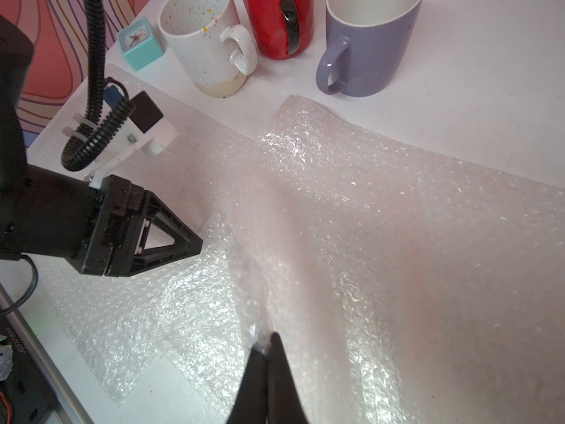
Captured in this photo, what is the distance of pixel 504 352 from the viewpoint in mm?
198

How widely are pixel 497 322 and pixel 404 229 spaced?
0.097 metres

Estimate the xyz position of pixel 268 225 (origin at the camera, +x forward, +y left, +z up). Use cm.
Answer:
(26.4, 1.7, -1.4)

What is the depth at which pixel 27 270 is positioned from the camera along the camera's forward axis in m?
0.300

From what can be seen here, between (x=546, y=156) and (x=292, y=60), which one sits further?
(x=292, y=60)

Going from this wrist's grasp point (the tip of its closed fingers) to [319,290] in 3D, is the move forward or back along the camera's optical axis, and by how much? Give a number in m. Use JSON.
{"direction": "forward", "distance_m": 0.139}

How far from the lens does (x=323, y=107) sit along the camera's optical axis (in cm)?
30.1

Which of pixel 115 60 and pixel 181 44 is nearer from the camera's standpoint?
pixel 181 44

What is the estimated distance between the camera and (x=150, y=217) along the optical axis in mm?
200

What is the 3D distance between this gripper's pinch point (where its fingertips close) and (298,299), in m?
0.144

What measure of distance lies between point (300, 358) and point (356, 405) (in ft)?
0.181

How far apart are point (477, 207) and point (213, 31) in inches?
12.34

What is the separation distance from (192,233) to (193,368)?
12.4 cm

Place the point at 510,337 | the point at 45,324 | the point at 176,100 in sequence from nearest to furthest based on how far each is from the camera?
the point at 510,337
the point at 45,324
the point at 176,100

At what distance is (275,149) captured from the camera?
0.293 meters

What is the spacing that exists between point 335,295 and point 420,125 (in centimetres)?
20.0

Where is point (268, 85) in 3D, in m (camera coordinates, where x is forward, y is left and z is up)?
(0.329, 0.021, 0.163)

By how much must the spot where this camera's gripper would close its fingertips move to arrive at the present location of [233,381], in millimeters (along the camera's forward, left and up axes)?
(126, 43, -98)

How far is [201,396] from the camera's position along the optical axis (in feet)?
0.727

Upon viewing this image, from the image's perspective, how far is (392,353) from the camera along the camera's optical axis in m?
0.209

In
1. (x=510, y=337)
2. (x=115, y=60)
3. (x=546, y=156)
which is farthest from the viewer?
(x=115, y=60)

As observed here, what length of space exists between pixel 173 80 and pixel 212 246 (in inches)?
10.49

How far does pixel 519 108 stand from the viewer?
26.2 centimetres

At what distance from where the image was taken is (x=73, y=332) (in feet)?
0.861

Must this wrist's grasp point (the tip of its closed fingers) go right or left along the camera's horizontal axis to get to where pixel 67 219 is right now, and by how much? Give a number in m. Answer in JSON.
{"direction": "left", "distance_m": 0.147}

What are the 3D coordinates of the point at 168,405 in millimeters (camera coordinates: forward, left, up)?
(224, 110, -173)

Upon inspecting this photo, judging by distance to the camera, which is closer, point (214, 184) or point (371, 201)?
point (371, 201)
